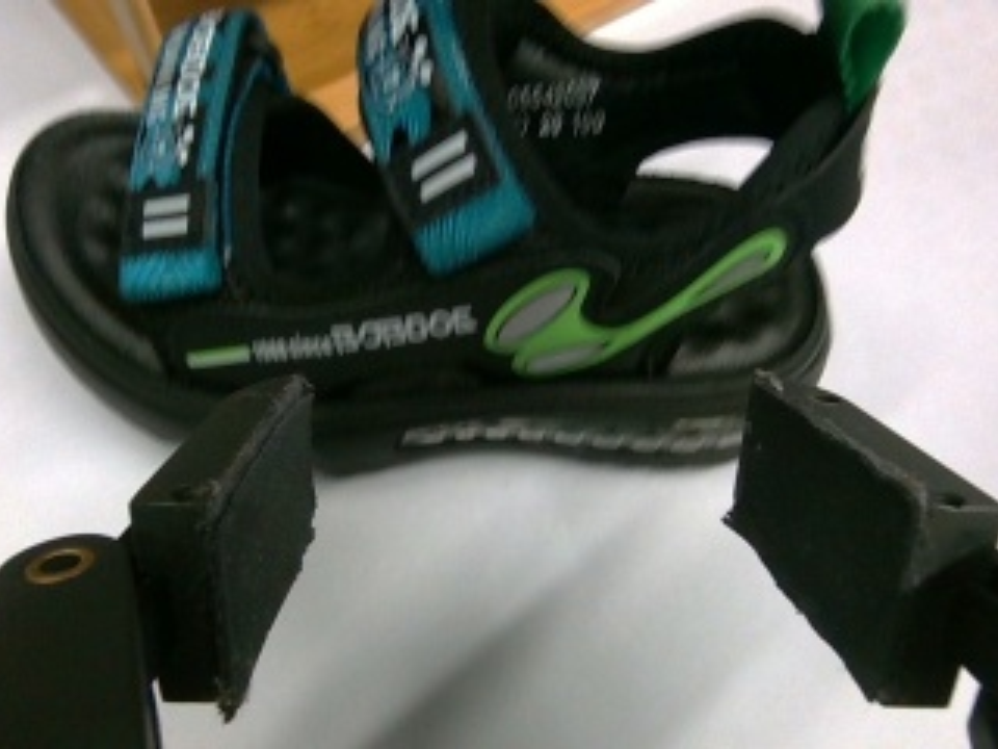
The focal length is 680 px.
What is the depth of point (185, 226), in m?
0.126
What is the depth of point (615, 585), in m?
0.154
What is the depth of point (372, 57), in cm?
11.4
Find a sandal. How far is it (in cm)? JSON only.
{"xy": [509, 291], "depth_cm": 11.6}
